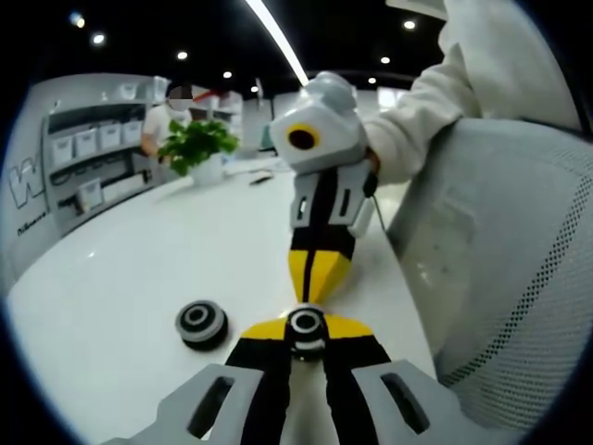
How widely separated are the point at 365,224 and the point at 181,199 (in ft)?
2.064

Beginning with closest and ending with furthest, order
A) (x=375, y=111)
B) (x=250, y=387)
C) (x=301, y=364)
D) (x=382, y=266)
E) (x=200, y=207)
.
(x=250, y=387) → (x=301, y=364) → (x=382, y=266) → (x=200, y=207) → (x=375, y=111)

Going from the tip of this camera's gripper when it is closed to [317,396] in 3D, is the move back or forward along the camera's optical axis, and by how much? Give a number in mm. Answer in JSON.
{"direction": "back", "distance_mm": 29}

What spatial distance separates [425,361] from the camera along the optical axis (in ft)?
0.310

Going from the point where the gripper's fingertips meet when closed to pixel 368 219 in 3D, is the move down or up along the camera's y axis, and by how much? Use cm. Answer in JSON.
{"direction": "up", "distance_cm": 6.5}

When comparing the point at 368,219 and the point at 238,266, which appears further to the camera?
the point at 238,266

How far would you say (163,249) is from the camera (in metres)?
0.263

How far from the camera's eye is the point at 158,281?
0.191 metres

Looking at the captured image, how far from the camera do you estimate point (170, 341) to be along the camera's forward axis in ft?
0.385

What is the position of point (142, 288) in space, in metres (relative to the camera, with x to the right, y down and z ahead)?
(-0.196, 0.075, 0.174)

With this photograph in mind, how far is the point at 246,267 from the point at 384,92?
5664 millimetres

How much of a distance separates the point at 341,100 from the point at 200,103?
3.821 m

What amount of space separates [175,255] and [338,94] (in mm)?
286

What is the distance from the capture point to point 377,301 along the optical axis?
0.157 meters

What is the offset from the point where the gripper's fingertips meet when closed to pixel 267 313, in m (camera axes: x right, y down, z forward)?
(-0.033, 0.014, 0.039)

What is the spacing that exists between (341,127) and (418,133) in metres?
0.144

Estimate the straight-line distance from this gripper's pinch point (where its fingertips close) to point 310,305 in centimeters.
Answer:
2.6

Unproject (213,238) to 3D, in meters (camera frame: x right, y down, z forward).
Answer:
(-0.140, 0.017, 0.290)

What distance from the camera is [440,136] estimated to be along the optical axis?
8.05 inches

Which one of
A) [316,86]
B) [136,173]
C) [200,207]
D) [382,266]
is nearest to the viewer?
[316,86]

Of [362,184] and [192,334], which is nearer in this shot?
[192,334]

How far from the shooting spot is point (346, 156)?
0.524ft

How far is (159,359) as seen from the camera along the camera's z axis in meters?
0.099

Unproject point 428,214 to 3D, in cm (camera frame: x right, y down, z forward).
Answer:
(16.6, -1.7, 22.2)

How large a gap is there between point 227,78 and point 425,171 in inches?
198.68

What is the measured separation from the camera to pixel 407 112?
0.207 meters

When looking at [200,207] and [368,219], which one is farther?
[200,207]
